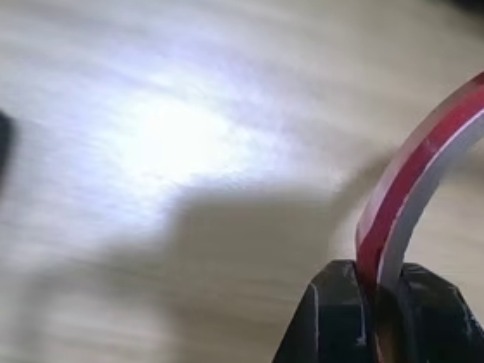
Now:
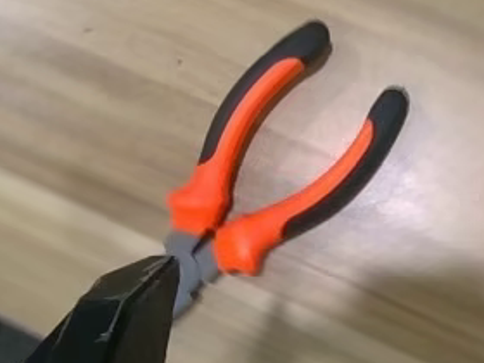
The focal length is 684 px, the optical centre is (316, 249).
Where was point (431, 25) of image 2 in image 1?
[24, 16]
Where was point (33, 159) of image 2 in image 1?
out of view
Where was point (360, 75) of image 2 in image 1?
out of view
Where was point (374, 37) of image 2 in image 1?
out of view
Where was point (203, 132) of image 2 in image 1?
out of view
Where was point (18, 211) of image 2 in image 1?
out of view
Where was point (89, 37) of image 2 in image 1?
out of view
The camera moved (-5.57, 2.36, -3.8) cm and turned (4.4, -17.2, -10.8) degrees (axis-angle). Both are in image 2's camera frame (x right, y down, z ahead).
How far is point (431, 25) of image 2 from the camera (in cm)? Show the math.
In image 1: (24, 16)
Lens distortion: small
Corrected for the turn = (24, 16) rotated by (-4.4, 17.2, 10.8) degrees = (287, 59)
Disparity in x = 287 - 431 = -144 px
Pixels from centre = 287 - 316 = -29 px
Depth = (focal length * move right - pixels from centre * move ahead) / disparity = (684 * (-5.57) - (-29) * (-3.8)) / (-144) = (-3809.88 - 110.2) / (-144) = -3920.08 / (-144) = 27.2 cm
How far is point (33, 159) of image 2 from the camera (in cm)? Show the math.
In image 1: out of view, so can't triangulate
Estimated depth: about 28.1 cm
